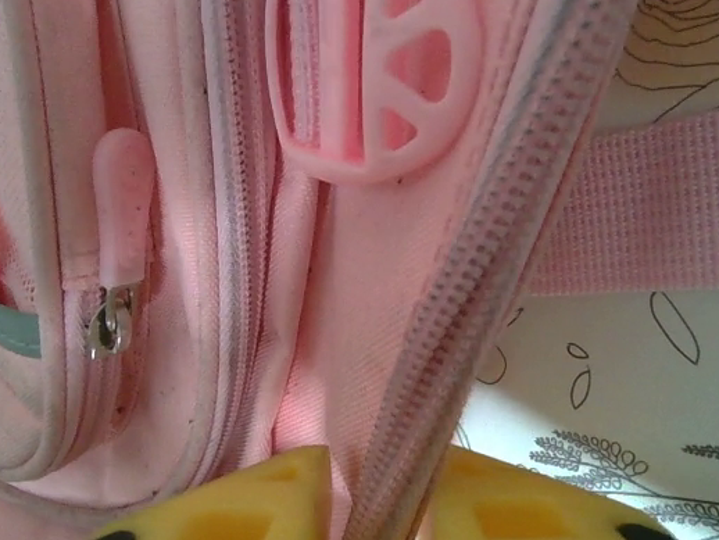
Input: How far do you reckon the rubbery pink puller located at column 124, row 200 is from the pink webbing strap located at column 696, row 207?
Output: 3.9 inches
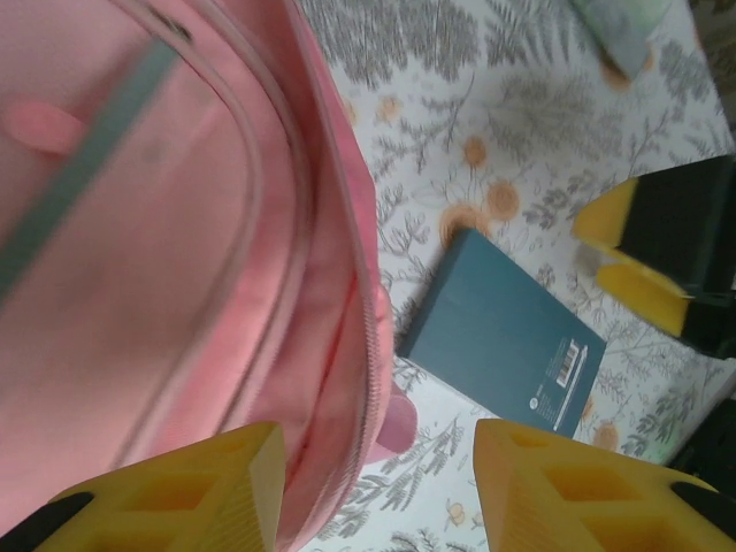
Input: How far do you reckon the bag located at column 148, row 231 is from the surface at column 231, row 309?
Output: 1.5 inches
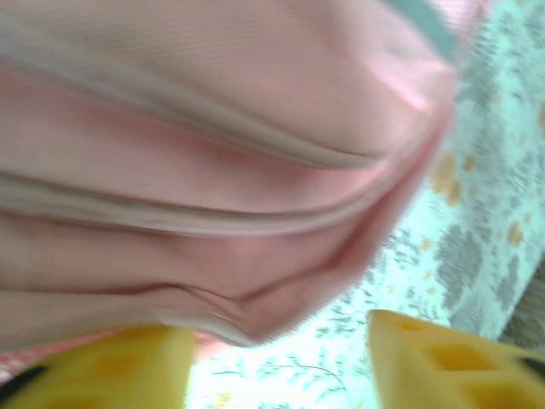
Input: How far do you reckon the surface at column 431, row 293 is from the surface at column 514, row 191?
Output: 8.7 inches
